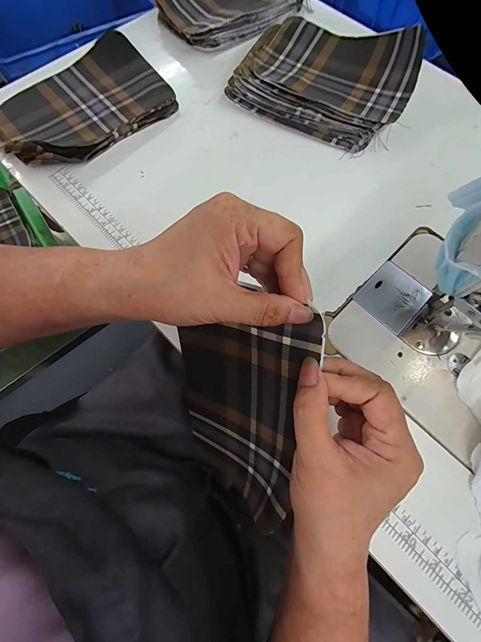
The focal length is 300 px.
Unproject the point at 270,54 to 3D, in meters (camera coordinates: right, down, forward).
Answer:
(0.040, -0.360, 0.406)

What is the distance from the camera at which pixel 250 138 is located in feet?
1.235

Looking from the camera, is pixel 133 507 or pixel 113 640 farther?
pixel 133 507

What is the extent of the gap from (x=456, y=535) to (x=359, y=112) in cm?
44.3

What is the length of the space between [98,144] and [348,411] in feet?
1.311

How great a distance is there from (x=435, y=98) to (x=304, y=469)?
44.5 centimetres

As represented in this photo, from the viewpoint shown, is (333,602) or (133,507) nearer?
(333,602)

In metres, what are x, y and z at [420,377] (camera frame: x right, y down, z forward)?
(0.168, 0.053, 0.279)

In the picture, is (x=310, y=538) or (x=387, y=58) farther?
(x=387, y=58)

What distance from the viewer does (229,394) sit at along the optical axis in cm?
26.4

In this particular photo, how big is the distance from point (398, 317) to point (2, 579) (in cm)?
34.0

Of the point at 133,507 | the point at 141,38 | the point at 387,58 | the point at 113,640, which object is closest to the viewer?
the point at 113,640

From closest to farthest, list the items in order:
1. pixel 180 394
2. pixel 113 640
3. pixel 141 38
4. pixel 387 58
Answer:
pixel 113 640, pixel 180 394, pixel 387 58, pixel 141 38

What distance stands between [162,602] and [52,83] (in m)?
0.567

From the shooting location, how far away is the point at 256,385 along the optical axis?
0.793ft

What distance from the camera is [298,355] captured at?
0.670 ft

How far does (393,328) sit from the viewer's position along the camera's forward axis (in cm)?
29.7

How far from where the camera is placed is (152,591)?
0.188m

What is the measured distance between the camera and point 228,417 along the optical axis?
0.274 meters

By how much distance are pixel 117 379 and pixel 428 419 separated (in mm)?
359

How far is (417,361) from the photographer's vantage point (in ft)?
0.933

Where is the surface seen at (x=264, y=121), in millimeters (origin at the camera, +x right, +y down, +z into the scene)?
(31, -254, 383)

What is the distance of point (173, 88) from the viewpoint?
1.316 ft
